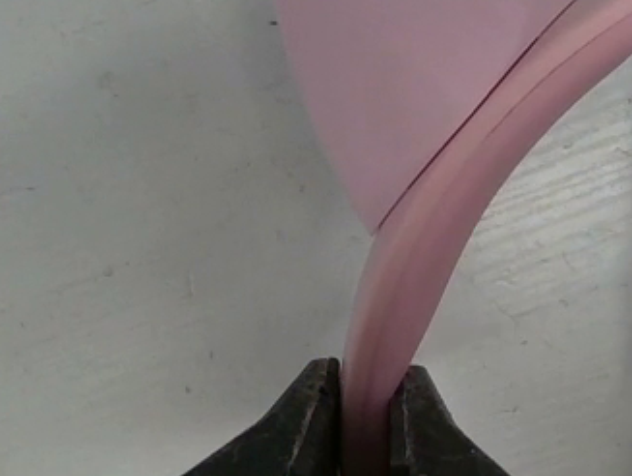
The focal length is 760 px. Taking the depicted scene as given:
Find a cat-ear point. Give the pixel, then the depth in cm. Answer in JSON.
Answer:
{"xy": [393, 57], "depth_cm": 11.5}

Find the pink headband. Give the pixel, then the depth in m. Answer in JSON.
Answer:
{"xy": [470, 115], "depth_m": 0.110}

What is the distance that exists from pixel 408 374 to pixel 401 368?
1.3 cm

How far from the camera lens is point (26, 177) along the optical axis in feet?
0.577

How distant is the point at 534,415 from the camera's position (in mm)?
184

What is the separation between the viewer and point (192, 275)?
0.180 metres

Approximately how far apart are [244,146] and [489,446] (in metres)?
0.096

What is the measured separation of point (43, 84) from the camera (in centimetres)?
16.9

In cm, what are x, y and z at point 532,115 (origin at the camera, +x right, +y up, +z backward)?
(3.1, 1.8, -10.8)

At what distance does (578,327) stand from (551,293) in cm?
1.2

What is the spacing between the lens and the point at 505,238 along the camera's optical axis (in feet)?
0.559

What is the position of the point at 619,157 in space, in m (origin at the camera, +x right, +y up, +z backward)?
(0.067, 0.018, -0.162)

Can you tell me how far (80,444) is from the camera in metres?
0.198

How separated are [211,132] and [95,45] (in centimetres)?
2.9

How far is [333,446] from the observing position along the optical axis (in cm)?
12.3

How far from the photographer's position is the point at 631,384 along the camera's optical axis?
0.587 feet

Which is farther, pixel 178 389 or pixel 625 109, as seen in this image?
pixel 178 389

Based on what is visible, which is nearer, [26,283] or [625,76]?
[625,76]

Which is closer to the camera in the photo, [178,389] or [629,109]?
[629,109]
